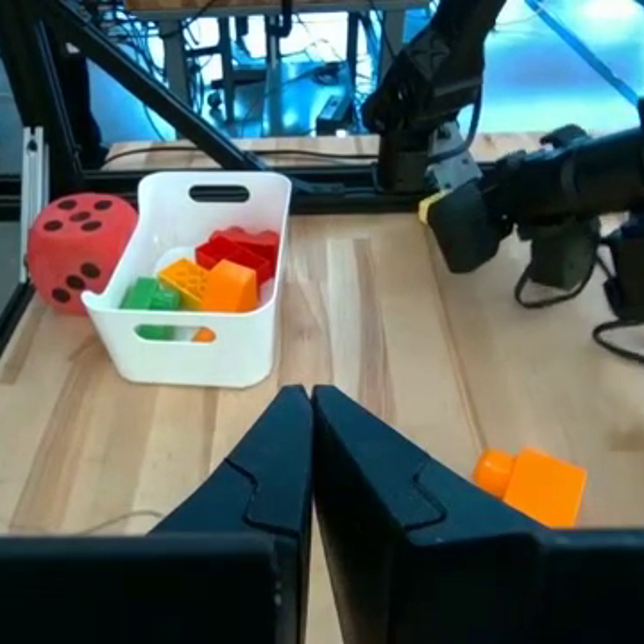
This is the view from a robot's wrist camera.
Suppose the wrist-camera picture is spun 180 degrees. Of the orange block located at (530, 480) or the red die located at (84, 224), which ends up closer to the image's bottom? the red die
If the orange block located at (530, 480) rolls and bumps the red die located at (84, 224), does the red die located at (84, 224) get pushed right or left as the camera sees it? left
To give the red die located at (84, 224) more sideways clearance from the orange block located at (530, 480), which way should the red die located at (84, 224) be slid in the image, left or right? left
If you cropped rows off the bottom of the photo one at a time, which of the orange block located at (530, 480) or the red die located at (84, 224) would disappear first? the orange block
